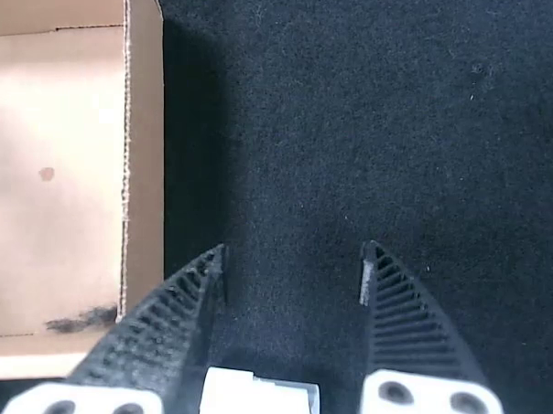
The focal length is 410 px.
Seen from the camera, the spot at pixel column 288, row 309 lies at a depth of 16.7 cm.
Seen from the camera, the spot at pixel column 289, row 291 lies at a depth of 16.8 cm.
Seen from the camera, the spot at pixel column 69, row 18 lies at a depth of 17.9 cm.
Seen from the camera, the spot at pixel column 508, row 350 lies at a depth of 16.0 cm.
Seen from the camera, the spot at pixel column 482, row 319 lies at a depth of 16.3 cm.
Seen from the camera, the spot at pixel column 249, row 302 lies at a depth of 16.8 cm.
